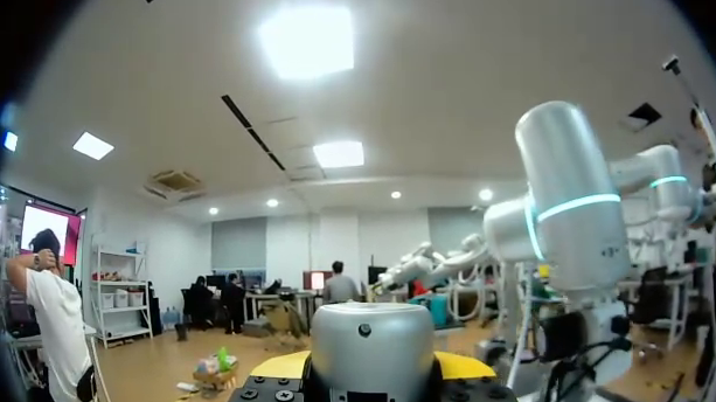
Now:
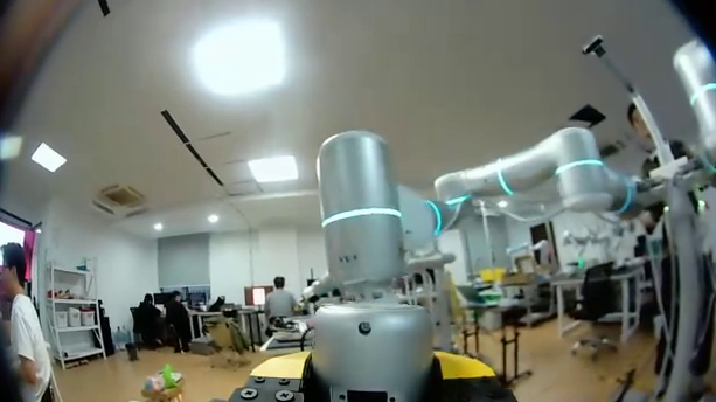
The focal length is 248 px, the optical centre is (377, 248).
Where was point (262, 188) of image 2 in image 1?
[325, 174]
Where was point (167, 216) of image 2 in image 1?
[224, 201]
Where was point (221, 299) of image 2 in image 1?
[277, 283]
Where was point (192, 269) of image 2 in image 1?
[247, 252]
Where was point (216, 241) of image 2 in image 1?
[274, 225]
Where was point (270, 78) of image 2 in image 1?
[340, 65]
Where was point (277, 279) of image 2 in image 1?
[336, 264]
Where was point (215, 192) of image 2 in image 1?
[276, 177]
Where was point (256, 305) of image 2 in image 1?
[314, 289]
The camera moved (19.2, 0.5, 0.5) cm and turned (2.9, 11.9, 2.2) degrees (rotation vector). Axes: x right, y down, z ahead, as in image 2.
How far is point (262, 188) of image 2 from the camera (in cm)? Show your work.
Same point in image 1: (325, 174)
Lens distortion: too large to triangulate
Estimated depth ≈ 343.4 cm
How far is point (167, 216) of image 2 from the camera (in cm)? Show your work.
Same point in image 1: (224, 201)
Lens distortion: too large to triangulate
Estimated depth ≈ 341.0 cm
